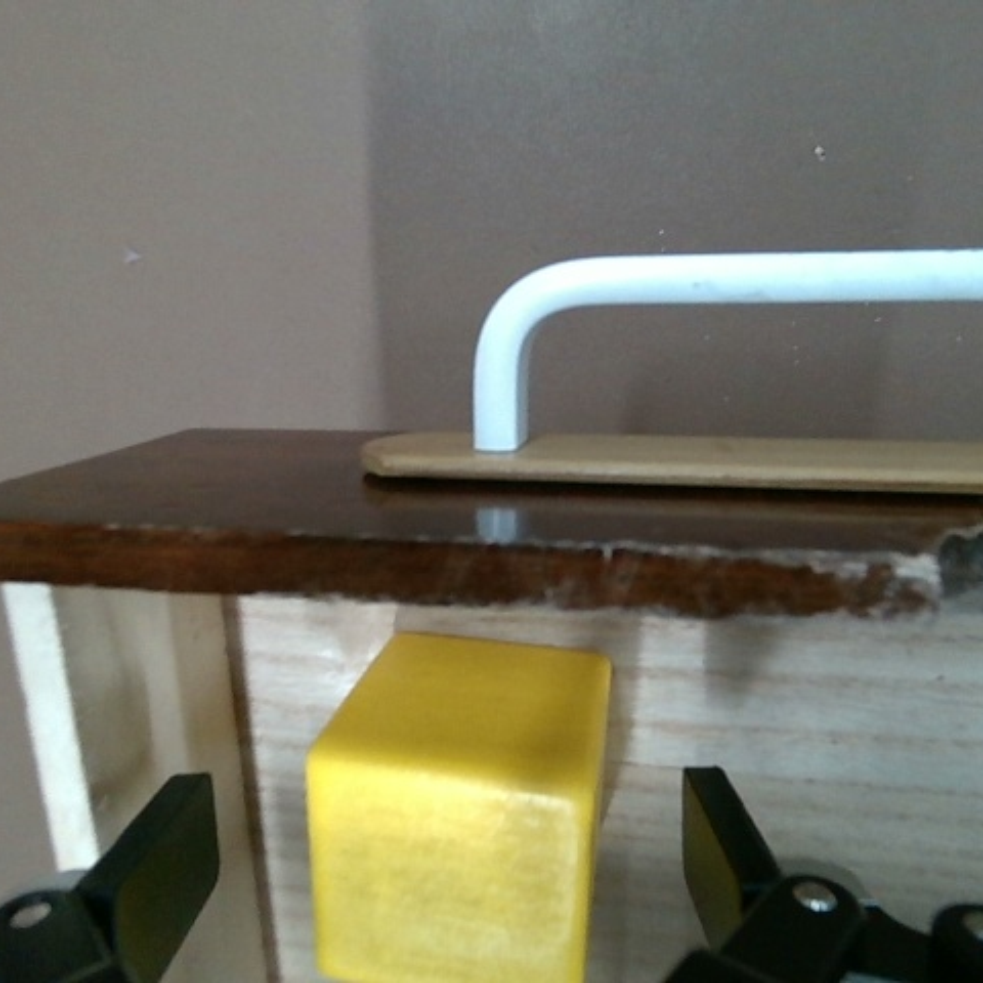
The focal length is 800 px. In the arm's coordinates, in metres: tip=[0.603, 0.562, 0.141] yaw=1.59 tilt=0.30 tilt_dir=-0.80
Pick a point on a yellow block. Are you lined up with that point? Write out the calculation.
Yellow block: pixel (453, 773)
Spot straight below the gripper: (450, 783)
Error right in the picture ≈ 0.009 m
Error up in the picture ≈ 0.026 m
Picture right, in the arm's axes = (cos(yaw), sin(yaw)) = (cos(1.59), sin(1.59)) = (-0.019, 1.000)
Picture up, in the arm's axes = (-sin(yaw), cos(yaw)) = (-1.000, -0.019)
Move = error right × picture right + error up × picture up = 0.009 × (-0.019, 1.000) + 0.026 × (-1.000, -0.019) = (-0.026, 0.009) m
New position = tip + move = (0.603, 0.562) + (-0.026, 0.009) = (0.577, 0.571) m
Length of the move = √((-0.026)² + 0.009²) = 0.028 m
Lined up (within 0.02 m)? 0.028 ≥ 0.02, so no
